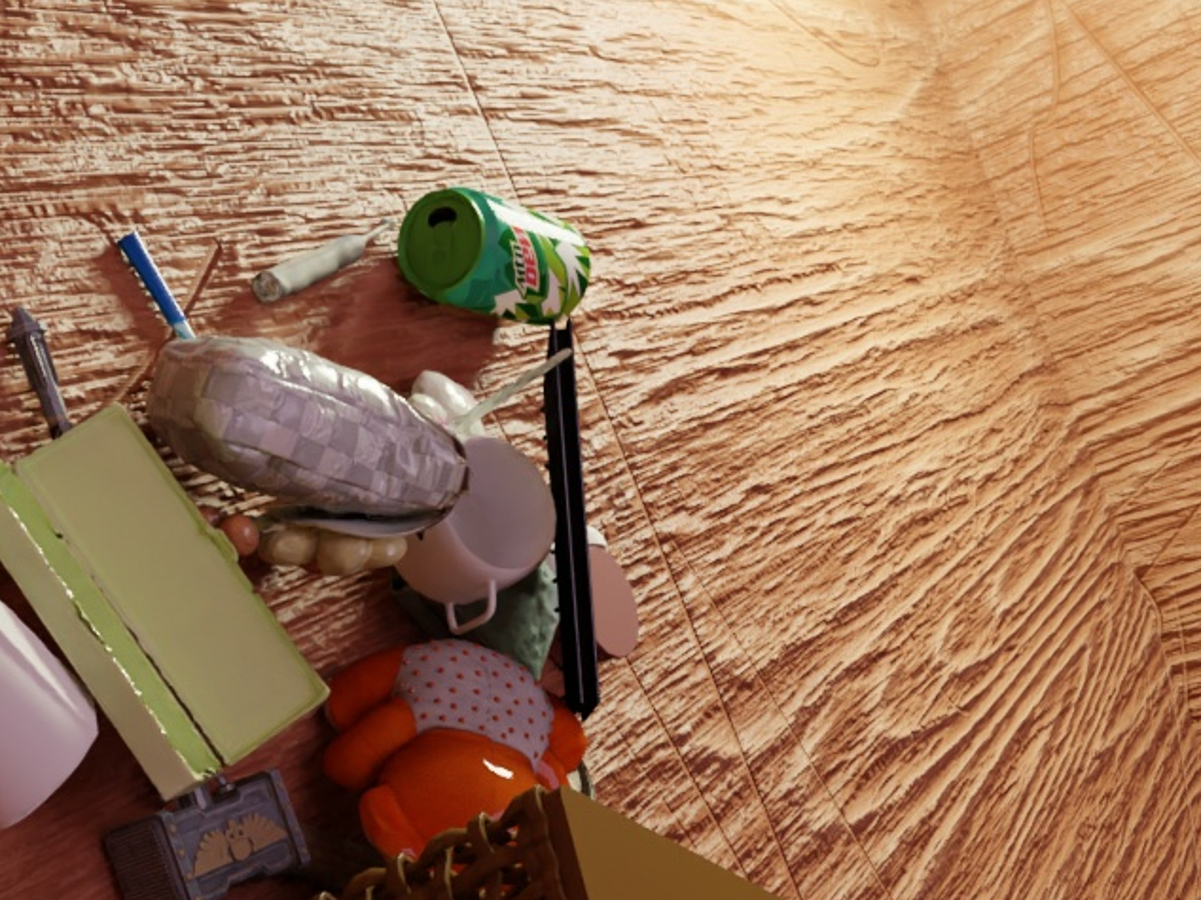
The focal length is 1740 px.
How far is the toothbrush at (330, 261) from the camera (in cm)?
115.7
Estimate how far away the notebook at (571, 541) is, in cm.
110.2
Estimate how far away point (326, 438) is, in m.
0.92
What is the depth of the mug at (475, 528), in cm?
105.7
